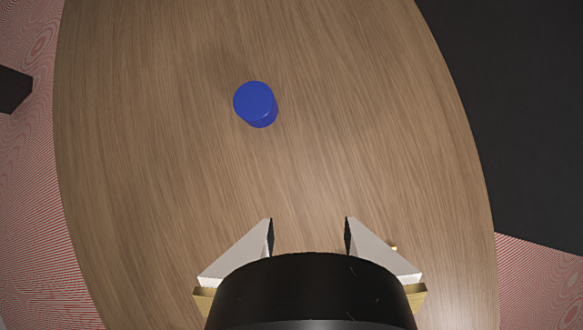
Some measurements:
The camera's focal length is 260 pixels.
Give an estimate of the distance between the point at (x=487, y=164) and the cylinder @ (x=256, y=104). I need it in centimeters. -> 75.1 centimeters
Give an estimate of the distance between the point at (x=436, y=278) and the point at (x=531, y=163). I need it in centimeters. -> 47.1 centimeters
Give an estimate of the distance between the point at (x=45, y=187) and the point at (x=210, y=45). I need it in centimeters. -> 207.3 centimeters
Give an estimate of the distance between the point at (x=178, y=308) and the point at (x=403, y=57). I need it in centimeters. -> 44.0 centimeters
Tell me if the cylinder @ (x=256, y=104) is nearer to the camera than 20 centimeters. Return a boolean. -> false
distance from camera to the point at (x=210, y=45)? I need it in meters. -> 0.301 meters
